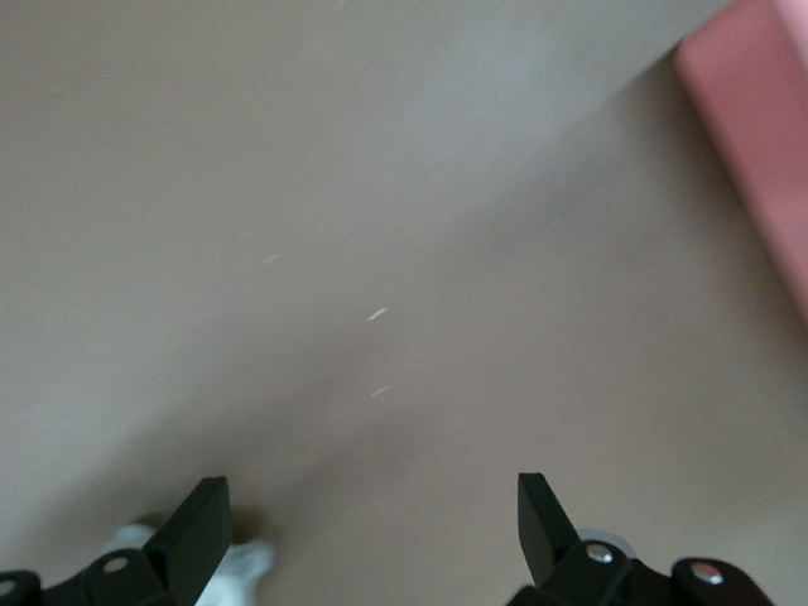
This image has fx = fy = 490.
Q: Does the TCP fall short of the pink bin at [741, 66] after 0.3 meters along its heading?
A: no
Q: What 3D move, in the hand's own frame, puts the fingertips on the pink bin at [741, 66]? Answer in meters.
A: 0.219 meters to the right, 0.190 meters up, 0.156 meters forward
